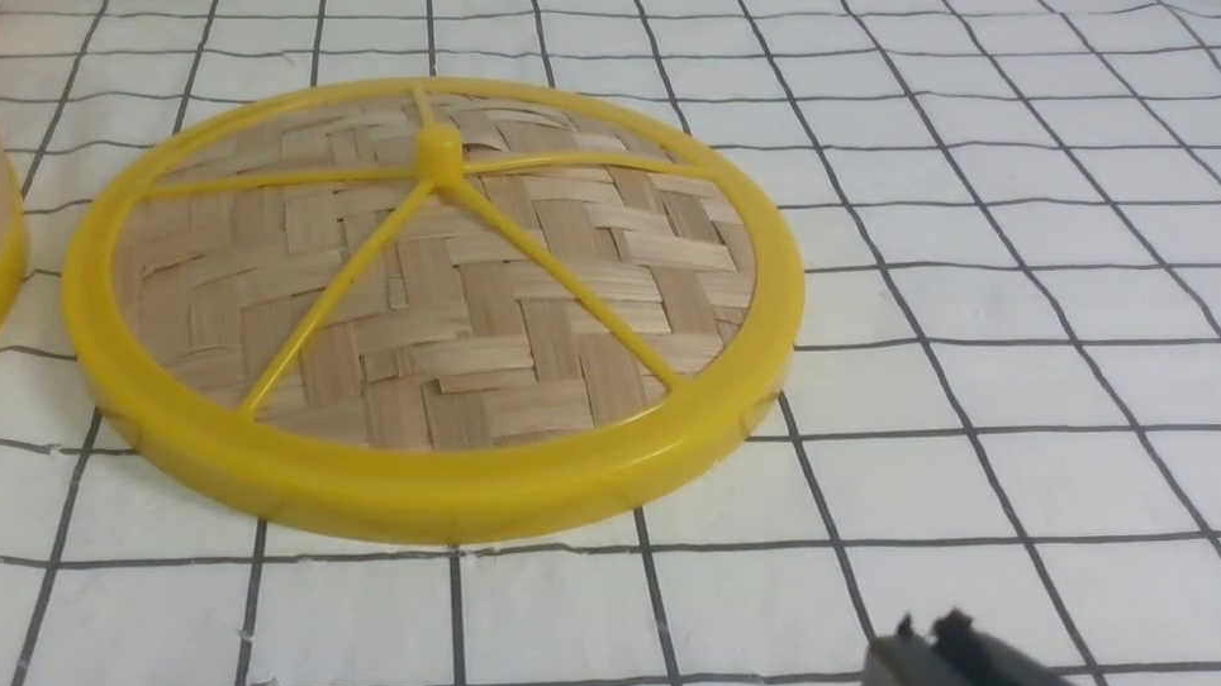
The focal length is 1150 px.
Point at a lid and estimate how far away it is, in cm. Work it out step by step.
Pixel: (433, 299)
Opposite edges: (63, 311), (802, 311)
Size in the image = 802 - 63 = 739 px
Real size: about 21.3 cm
Depth = focal length * real size / size in the image = 1150 * 21.3 / 739 = 33.1 cm
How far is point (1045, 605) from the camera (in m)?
0.28
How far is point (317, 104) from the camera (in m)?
0.42
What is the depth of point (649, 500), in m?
0.30
